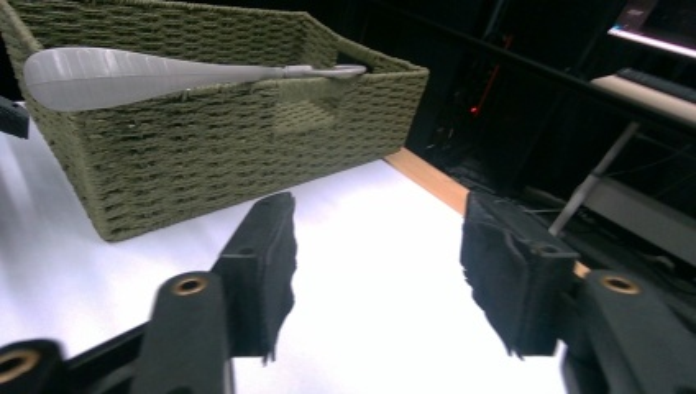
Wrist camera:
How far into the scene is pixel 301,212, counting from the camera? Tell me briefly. About 0.361 meters from the camera.
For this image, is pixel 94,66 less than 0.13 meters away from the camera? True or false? False.
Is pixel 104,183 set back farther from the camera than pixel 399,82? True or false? False.
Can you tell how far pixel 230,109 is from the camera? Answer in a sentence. I'd estimate 0.288 meters.
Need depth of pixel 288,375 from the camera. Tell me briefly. About 0.228 meters.
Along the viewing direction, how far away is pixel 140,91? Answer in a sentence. It's 0.194 meters away.
